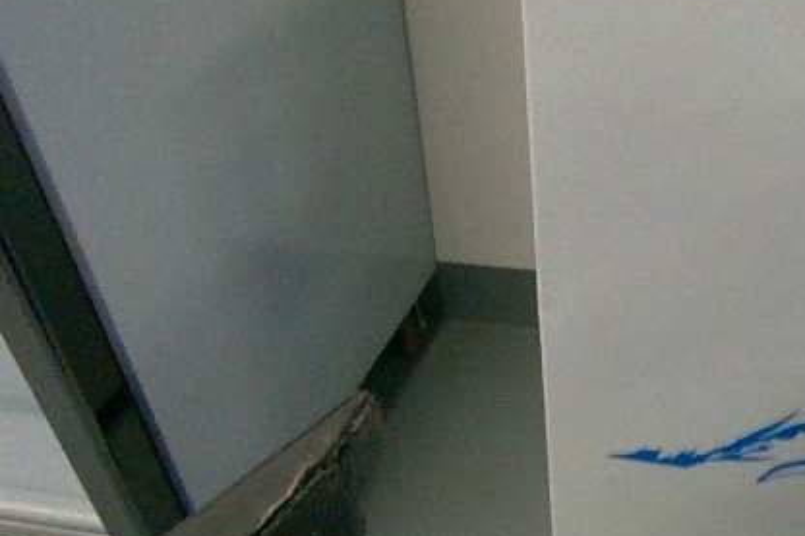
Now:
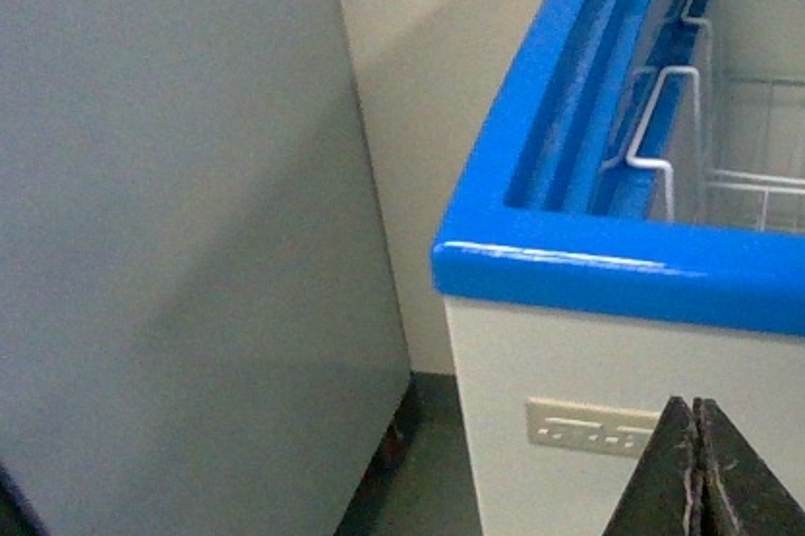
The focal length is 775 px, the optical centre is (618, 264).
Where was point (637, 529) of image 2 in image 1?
on the gripper
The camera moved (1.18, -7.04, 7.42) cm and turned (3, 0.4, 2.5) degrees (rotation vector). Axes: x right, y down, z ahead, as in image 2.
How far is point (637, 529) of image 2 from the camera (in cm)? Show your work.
Same point in image 1: it moves with the camera, so can't triangulate
Depth by eye ≈ 7.4 cm
